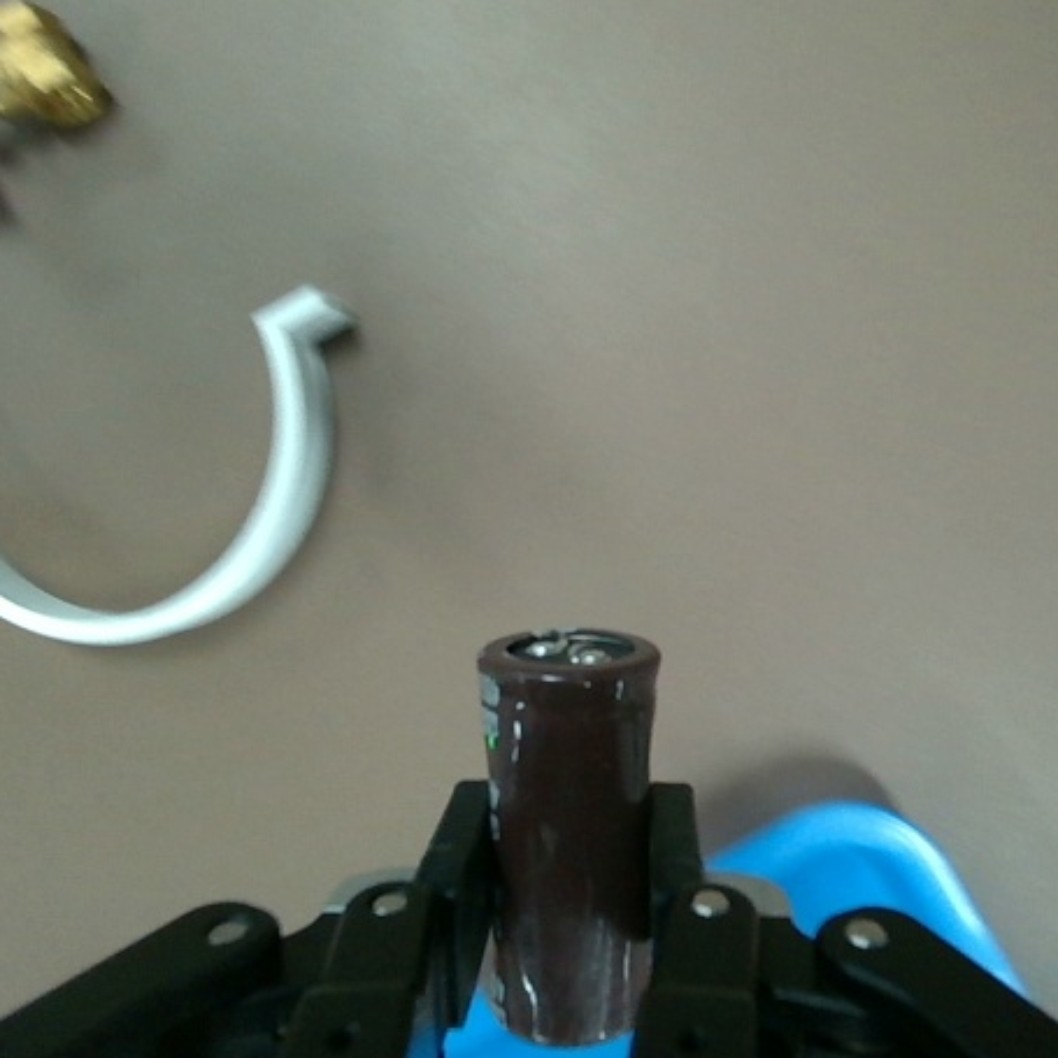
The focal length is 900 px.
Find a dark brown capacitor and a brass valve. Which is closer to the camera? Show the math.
Dark brown capacitor: at (566, 691), depth ~ 13.1 cm
Brass valve: at (29, 73), depth ~ 33.1 cm
Comparison: 13.1 < 33.1
Answer: dark brown capacitor
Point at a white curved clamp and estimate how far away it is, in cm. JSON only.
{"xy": [303, 319], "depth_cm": 32.3}
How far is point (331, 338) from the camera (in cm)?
34.7
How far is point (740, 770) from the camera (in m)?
0.337
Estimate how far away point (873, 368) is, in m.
0.332
